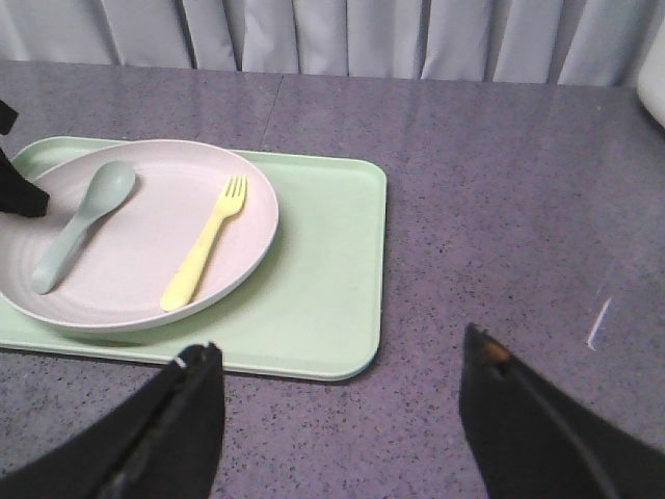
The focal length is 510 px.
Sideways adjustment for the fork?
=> Roughly 11.8 centimetres left.
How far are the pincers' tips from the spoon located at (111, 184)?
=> 44.6 centimetres.
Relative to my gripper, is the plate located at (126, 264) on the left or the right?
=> Confirmed: left.
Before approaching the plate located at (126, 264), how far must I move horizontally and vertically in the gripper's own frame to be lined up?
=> It's 17.2 centimetres left and 9.9 centimetres down in the gripper's frame.
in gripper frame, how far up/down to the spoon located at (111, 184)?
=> Move the gripper 5.6 centimetres down.
